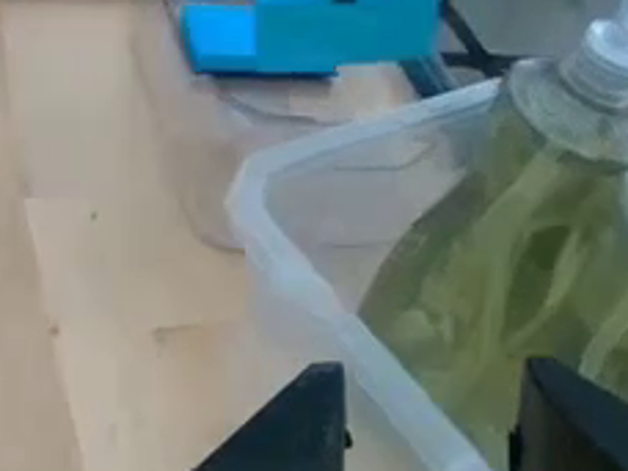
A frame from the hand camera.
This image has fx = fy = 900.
closer to camera (the spot at pixel [183, 117] vs the spot at pixel [442, 191]) = The spot at pixel [442, 191]
depth diff the spot at pixel [136, 180] - the spot at pixel [477, 191] = 6.3 inches
the spot at pixel [563, 428] camera distance = 3.4 inches
